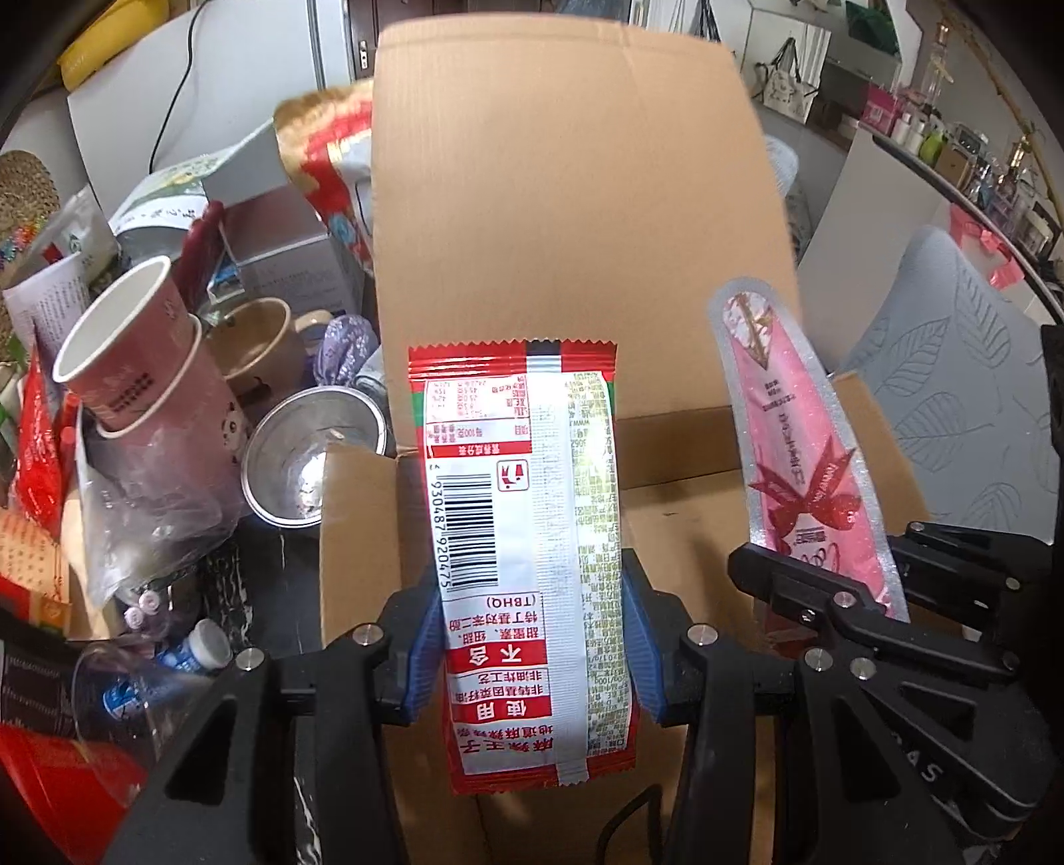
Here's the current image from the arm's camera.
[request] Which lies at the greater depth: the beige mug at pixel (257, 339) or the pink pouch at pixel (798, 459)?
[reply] the beige mug
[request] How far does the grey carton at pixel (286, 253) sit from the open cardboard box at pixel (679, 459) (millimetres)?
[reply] approx. 316 mm
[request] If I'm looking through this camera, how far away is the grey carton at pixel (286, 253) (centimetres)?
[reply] approx. 24.5 cm
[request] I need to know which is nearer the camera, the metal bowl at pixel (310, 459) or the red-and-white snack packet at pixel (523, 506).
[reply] the red-and-white snack packet
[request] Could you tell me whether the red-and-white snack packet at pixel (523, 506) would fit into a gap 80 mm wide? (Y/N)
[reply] Y
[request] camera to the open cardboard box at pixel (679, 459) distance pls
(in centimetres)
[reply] approx. 23.3 cm
